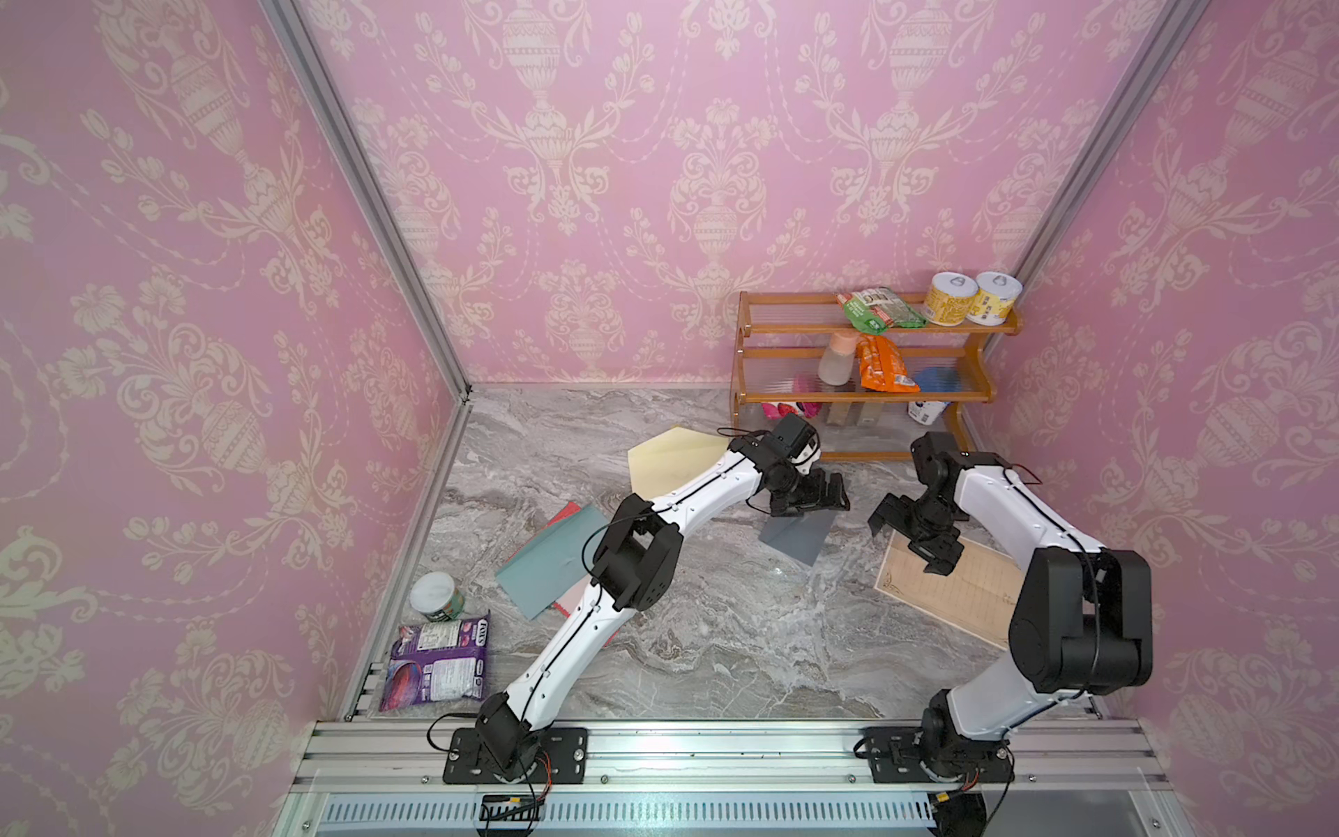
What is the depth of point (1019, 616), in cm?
50.2
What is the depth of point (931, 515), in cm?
74.7
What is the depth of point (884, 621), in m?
0.88
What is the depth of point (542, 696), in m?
0.65
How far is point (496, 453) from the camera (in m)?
1.11
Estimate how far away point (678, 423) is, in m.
1.16
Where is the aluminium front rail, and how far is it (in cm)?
(1126, 791), 72.7 cm
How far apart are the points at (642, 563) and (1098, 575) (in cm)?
46.8
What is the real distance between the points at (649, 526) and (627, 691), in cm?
32.6
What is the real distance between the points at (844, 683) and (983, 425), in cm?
69.2
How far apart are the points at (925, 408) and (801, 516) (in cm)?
37.1
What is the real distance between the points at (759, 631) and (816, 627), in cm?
9.7
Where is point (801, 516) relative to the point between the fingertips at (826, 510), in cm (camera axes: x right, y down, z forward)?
-4.0, 1.4, 2.2
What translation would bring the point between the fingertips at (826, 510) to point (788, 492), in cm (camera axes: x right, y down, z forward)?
-8.9, -4.4, -9.6
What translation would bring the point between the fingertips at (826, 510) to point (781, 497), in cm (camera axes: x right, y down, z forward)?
-10.0, -3.5, -9.0
